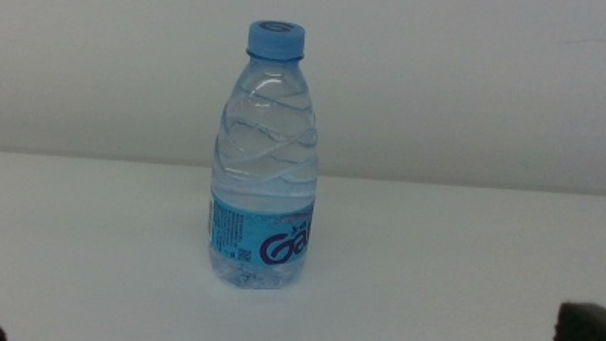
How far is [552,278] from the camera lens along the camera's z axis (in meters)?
0.52

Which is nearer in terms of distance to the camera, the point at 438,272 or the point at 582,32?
the point at 438,272

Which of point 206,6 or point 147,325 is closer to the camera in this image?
point 147,325

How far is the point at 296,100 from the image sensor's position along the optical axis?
38.9cm

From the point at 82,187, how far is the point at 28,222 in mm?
70

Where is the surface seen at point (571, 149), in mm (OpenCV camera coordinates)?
(253, -19, 675)

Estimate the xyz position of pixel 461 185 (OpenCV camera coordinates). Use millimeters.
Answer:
(153, 15, 678)

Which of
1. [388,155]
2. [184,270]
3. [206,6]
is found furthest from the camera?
[388,155]

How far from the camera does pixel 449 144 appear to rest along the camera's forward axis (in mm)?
662

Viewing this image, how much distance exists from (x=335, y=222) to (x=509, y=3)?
24.1 centimetres

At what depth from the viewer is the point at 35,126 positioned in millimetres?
621

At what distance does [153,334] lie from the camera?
1.290 feet

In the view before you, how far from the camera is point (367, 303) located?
45.2cm

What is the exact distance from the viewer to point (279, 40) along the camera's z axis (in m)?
0.37

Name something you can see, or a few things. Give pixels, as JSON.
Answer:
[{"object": "water bottle", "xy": [265, 159]}]

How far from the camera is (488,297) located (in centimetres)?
47.8

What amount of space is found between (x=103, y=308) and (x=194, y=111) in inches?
10.26

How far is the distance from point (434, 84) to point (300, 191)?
27.9 centimetres
